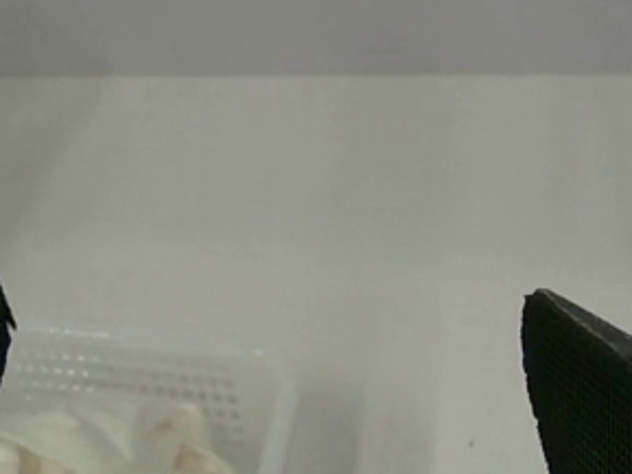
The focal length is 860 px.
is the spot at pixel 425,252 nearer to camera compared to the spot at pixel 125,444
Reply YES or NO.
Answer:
NO
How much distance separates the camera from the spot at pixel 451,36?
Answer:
81.4 centimeters
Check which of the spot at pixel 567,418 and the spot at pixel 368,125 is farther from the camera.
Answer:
the spot at pixel 368,125
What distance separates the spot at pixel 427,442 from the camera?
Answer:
58.8 centimeters
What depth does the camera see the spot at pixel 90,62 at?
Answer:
92.6 centimeters
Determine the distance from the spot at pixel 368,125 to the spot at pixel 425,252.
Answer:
16.9 centimeters
